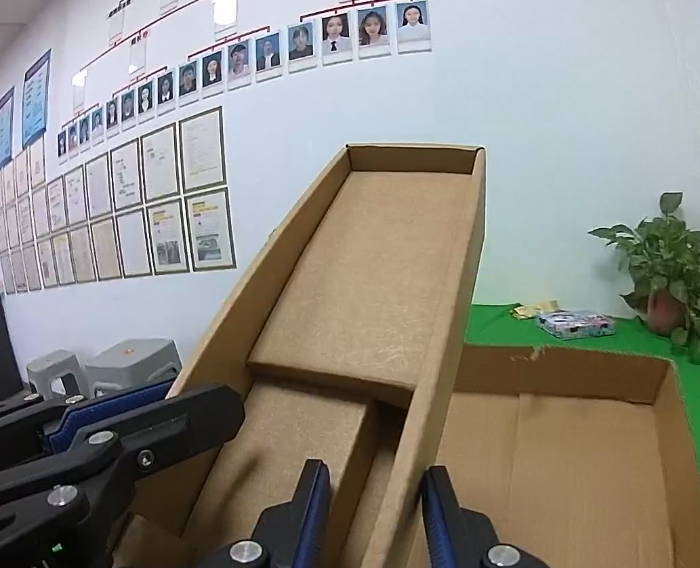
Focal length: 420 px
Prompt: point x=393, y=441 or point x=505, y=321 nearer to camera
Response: Point x=393, y=441

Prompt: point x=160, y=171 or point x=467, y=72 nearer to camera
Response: Point x=467, y=72

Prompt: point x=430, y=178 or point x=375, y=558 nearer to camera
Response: Point x=375, y=558

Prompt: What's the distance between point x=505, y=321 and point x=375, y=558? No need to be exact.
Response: ~105 centimetres

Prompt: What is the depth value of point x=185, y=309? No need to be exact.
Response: ~167 centimetres

